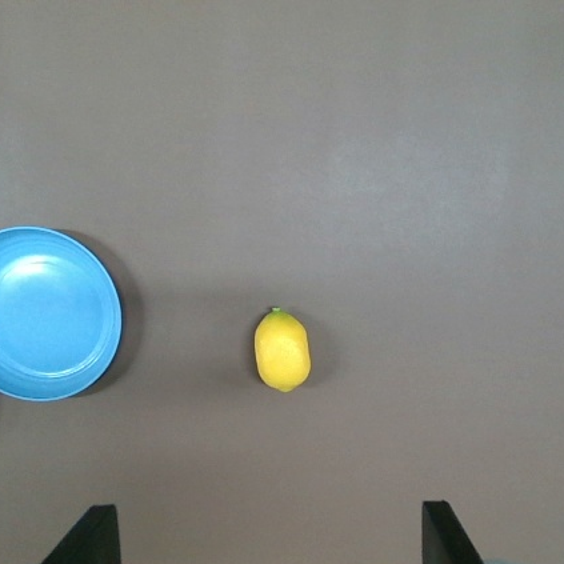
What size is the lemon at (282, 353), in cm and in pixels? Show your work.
Actual size ≈ 9.4 cm
Opposite edges: (276, 307), (287, 391)
Apparent size = sqrt((287 - 276)^2 + (391 - 307)^2) = 85 px
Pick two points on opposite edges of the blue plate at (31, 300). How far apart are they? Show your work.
Actual size ≈ 19.7 cm
Opposite edges: (33, 227), (33, 399)
Apparent size = 399 - 227 = 172 px
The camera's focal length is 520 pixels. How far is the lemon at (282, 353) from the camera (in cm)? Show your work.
Depth = focal length * actual size / apparent size = 520 * 9.4 / 85 = 57.5 cm
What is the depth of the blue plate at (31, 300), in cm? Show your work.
Depth = focal length * actual size / apparent size = 520 * 19.7 / 172 = 59.6 cm
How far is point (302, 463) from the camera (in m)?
0.630
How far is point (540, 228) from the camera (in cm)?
57.9
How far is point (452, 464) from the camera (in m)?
0.628
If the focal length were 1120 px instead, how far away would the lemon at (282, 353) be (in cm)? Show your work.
Depth = focal length * actual size / apparent size = 1120 * 9.4 / 85 = 123.9 cm
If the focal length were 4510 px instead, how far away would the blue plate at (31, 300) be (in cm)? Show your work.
Depth = focal length * actual size / apparent size = 4510 * 19.7 / 172 = 516.6 cm
